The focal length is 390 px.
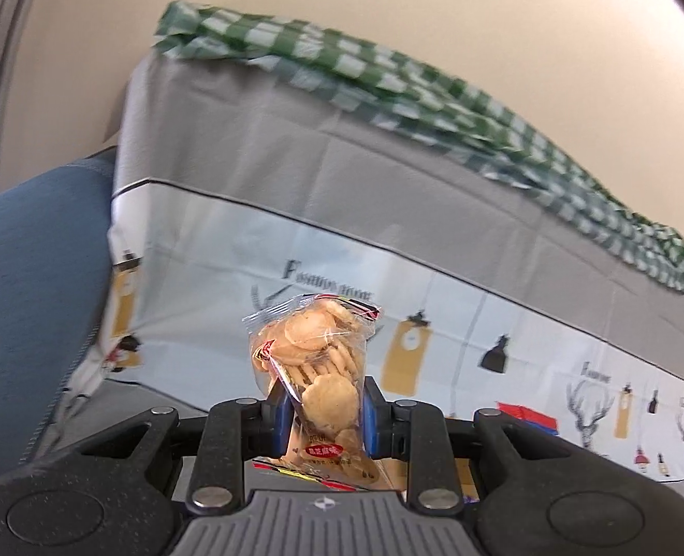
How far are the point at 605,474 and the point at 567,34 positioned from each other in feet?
2.999

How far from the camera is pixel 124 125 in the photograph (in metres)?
0.383

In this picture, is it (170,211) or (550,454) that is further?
(170,211)

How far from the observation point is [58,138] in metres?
0.578

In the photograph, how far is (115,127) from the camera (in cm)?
51.0

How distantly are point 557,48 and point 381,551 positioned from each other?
91.4 centimetres

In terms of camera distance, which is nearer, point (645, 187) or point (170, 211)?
point (170, 211)

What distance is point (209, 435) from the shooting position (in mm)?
79

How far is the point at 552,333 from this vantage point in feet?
2.083

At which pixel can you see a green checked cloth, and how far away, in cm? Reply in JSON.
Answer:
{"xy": [390, 81], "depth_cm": 46.5}

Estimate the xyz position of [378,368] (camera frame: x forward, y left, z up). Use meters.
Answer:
(0.559, -0.055, -0.134)

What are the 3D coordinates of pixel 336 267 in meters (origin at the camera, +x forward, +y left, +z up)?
(0.537, 0.008, 0.014)

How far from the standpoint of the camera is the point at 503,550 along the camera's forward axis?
44 mm

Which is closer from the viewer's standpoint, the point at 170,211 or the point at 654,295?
the point at 170,211

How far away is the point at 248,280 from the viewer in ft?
1.671

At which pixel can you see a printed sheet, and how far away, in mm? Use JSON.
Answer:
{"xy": [441, 268], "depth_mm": 574}

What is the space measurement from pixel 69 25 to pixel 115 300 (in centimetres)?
60.8

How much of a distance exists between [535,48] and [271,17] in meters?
0.530

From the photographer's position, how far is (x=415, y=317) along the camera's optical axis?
1.885 feet
